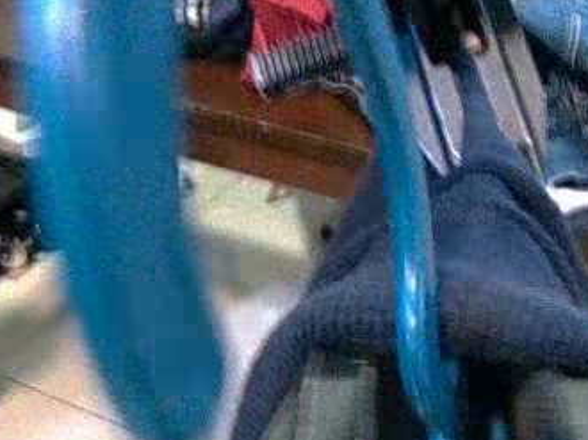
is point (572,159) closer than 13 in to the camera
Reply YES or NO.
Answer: NO
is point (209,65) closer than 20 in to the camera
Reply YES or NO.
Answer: NO
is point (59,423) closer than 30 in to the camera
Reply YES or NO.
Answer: NO
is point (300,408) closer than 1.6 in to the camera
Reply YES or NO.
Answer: NO
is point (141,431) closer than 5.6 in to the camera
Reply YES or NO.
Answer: YES
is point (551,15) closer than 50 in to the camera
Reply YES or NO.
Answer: YES
